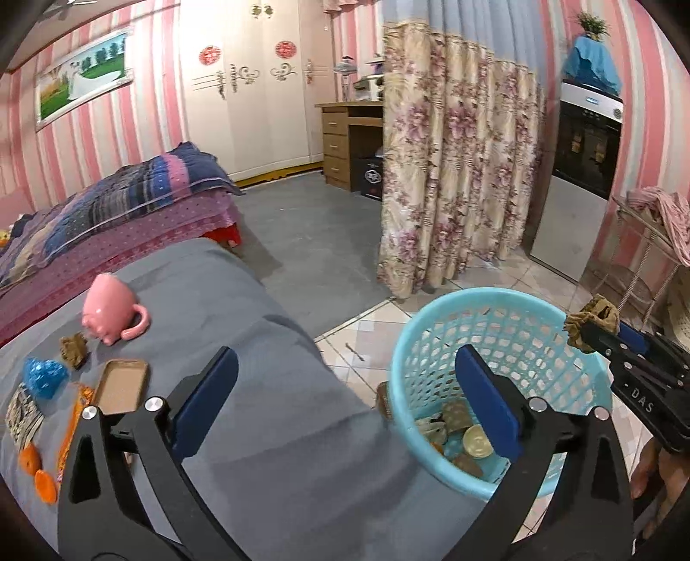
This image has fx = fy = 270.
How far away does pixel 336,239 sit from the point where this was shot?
1.460 metres
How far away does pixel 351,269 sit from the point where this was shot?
1.228 metres
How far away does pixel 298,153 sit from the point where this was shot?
2.562 metres
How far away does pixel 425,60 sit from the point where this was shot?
0.501 metres
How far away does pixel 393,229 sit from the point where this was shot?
0.838 metres
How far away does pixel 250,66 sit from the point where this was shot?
1.808 metres
